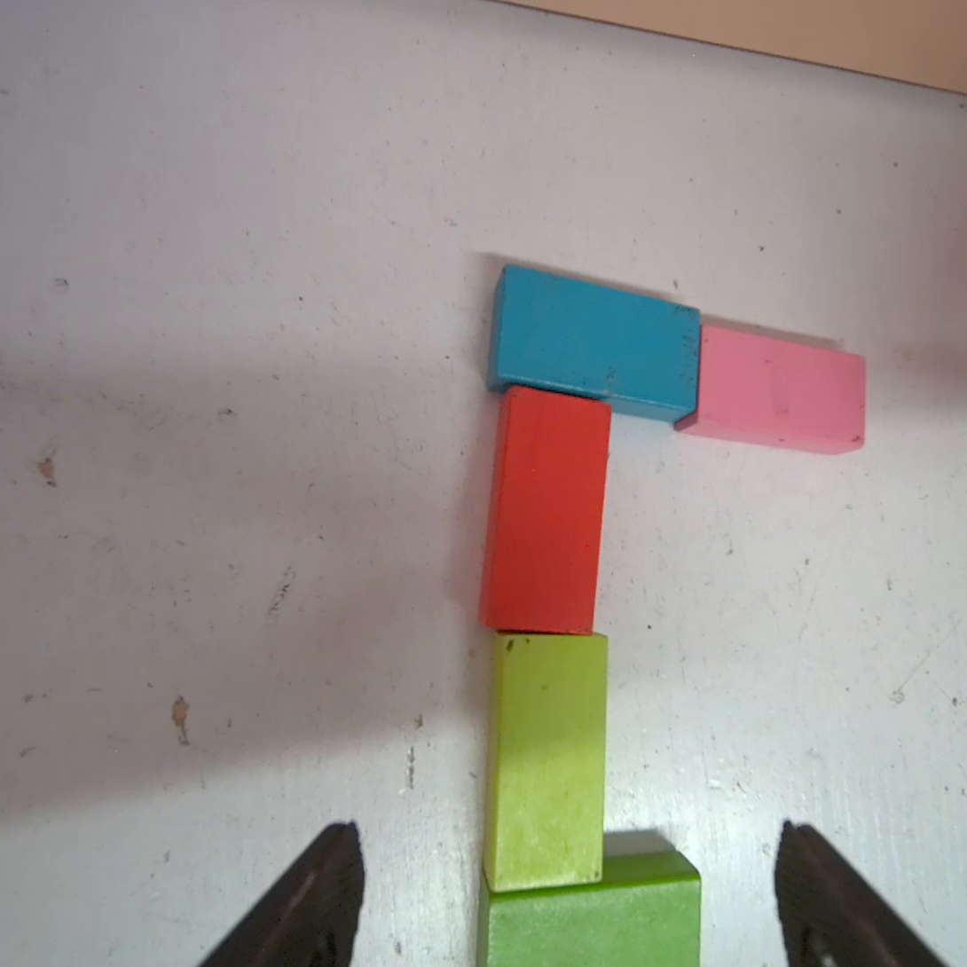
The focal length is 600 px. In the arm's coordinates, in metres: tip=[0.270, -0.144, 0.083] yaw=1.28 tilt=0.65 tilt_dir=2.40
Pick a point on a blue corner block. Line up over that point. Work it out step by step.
Blue corner block: pixel (595, 340)
Where the gripper would land: (493, 763)
Error right in the picture: about 0.026 m
Error up in the picture: about 0.104 m
Picture right, in the arm's axes = (cos(yaw), sin(yaw)) = (cos(1.28), sin(1.28)) = (0.287, 0.958)
Picture up, in the arm's axes = (-sin(yaw), cos(yaw)) = (-0.958, 0.287)
Move = error right * picture right + error up * picture up = 0.026 * (0.287, 0.958) + 0.104 * (-0.958, 0.287) = (-0.092, 0.055) m
Target = tip + move = (0.270, -0.144) + (-0.092, 0.055) = (0.178, -0.089) m
Distance to move = sqrt((-0.092)^2 + 0.055^2) = 0.107 m
Lined up to begin with (within 0.02 m)? 0.107 >= 0.02, so no
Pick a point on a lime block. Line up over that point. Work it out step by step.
Lime block: pixel (545, 758)
Where the gripper would land: (493, 763)
Error right in the picture: about 0.014 m
Error up in the picture: about 0.000 m
Picture right, in the arm's axes = (cos(yaw), sin(yaw)) = (cos(1.28), sin(1.28)) = (0.287, 0.958)
Picture up, in the arm's axes = (-sin(yaw), cos(yaw)) = (-0.958, 0.287)
Move = error right * picture right + error up * picture up = 0.014 * (0.287, 0.958) + 0.000 * (-0.958, 0.287) = (0.004, 0.013) m
Target = tip + move = (0.270, -0.144) + (0.004, 0.013) = (0.274, -0.131) m
Distance to move = sqrt(0.004^2 + 0.013^2) = 0.014 m
Lined up to begin with (within 0.02 m)? 0.014 < 0.02, so yes
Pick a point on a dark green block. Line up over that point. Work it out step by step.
Dark green block: pixel (591, 939)
Where the gripper would land: (493, 763)
Error right in the picture: about 0.027 m
Error up in the picture: about -0.044 m
Picture right, in the arm's axes = (cos(yaw), sin(yaw)) = (cos(1.28), sin(1.28)) = (0.287, 0.958)
Picture up, in the arm's axes = (-sin(yaw), cos(yaw)) = (-0.958, 0.287)
Move = error right * picture right + error up * picture up = 0.027 * (0.287, 0.958) + (-0.044) * (-0.958, 0.287) = (0.050, 0.013) m
Target = tip + move = (0.270, -0.144) + (0.050, 0.013) = (0.320, -0.131) m
Distance to move = sqrt(0.050^2 + 0.013^2) = 0.052 m
Lined up to begin with (within 0.02 m)? 0.052 >= 0.02, so no
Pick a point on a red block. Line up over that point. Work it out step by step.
Red block: pixel (545, 513)
Where the gripper would land: (493, 763)
Error right in the picture: about 0.013 m
Error up in the picture: about 0.059 m
Picture right, in the arm's axes = (cos(yaw), sin(yaw)) = (cos(1.28), sin(1.28)) = (0.287, 0.958)
Picture up, in the arm's axes = (-sin(yaw), cos(yaw)) = (-0.958, 0.287)
Move = error right * picture right + error up * picture up = 0.013 * (0.287, 0.958) + 0.059 * (-0.958, 0.287) = (-0.053, 0.029) m
Target = tip + move = (0.270, -0.144) + (-0.053, 0.029) = (0.217, -0.115) m
Distance to move = sqrt((-0.053)^2 + 0.029^2) = 0.060 m
Lined up to begin with (within 0.02 m)? 0.060 >= 0.02, so no
